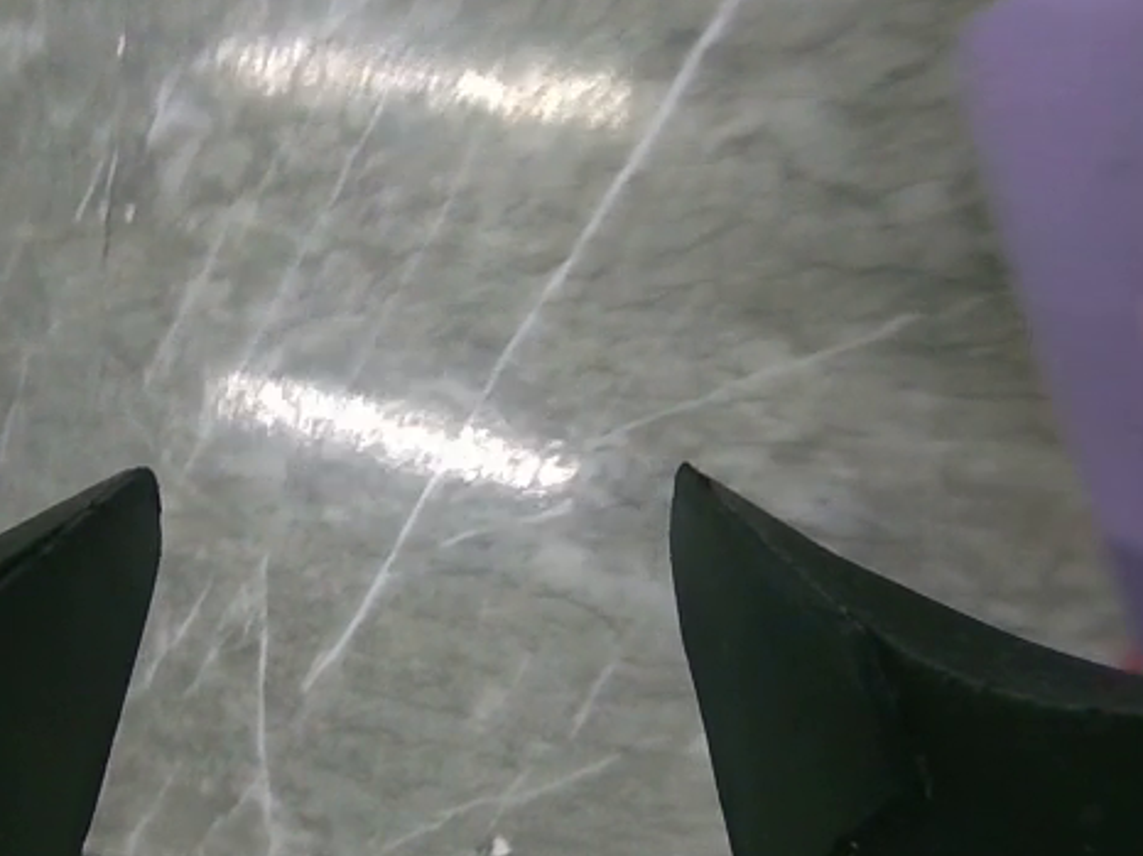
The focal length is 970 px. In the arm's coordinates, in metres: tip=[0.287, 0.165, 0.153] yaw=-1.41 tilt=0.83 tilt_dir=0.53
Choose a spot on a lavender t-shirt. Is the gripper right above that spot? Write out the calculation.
Lavender t-shirt: pixel (1087, 67)
Going straight down, the gripper lands at: (611, 385)
Offset right in the picture ≈ 0.101 m
Offset up in the picture ≈ 0.071 m
Picture right, in the arm's axes = (cos(yaw), sin(yaw)) = (cos(-1.41), sin(-1.41)) = (0.160, -0.987)
Picture up, in the arm's axes = (-sin(yaw), cos(yaw)) = (0.987, 0.160)
Move = offset right * picture right + offset up * picture up = 0.101 * (0.160, -0.987) + 0.071 * (0.987, 0.160) = (0.086, -0.088) m
Goal = tip + move = (0.287, 0.165) + (0.086, -0.088) = (0.373, 0.077) m
Length of the move = sqrt(0.086^2 + (-0.088)^2) = 0.123 m
Lined up (within 0.02 m)? 0.123 >= 0.02, so no
